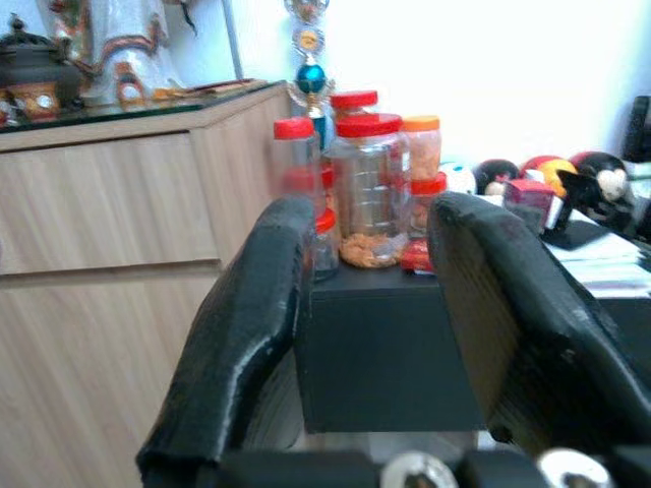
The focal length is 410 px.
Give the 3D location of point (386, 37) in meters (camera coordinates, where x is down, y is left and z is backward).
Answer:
(-0.444, -0.147, -0.898)

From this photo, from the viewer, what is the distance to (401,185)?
2.447 ft

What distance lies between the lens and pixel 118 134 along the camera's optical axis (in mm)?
452

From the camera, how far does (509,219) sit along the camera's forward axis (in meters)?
0.07

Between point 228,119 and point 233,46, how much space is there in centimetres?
44.9

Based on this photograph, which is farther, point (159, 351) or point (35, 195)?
point (159, 351)

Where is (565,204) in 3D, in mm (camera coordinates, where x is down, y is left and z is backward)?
(-55, -399, -658)

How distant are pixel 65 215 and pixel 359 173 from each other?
45.3 cm

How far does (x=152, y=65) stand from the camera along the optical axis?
0.75 meters

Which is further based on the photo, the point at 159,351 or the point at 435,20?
the point at 435,20

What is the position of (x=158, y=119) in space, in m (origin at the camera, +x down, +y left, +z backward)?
(-0.129, 0.174, -0.444)

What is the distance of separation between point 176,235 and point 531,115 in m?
0.84

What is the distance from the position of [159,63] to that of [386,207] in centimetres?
50.3

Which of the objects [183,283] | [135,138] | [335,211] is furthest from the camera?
[335,211]

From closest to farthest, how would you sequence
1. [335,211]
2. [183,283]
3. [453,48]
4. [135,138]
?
1. [135,138]
2. [183,283]
3. [335,211]
4. [453,48]

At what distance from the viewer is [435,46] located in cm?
89.5

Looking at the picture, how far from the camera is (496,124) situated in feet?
3.10

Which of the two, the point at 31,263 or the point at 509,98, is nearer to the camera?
the point at 31,263

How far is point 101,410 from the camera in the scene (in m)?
0.63

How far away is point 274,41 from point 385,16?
9.90 inches

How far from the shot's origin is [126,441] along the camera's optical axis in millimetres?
658

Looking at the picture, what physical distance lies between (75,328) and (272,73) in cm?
68.2

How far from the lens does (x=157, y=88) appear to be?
72.9 centimetres
